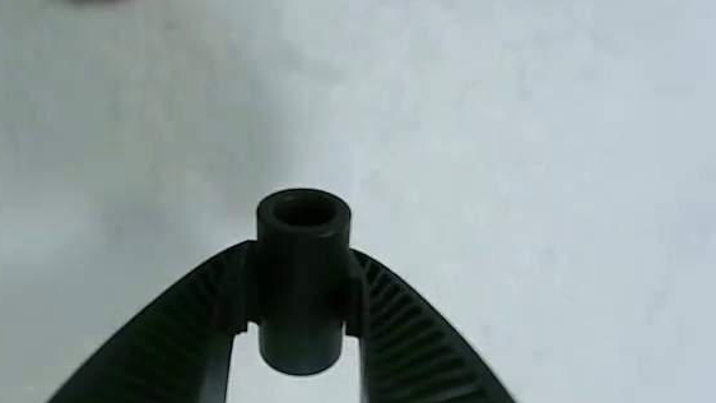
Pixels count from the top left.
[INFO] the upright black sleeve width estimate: 2.1 centimeters
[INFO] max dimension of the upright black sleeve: 4.1 centimeters
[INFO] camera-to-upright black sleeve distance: 11.5 centimeters
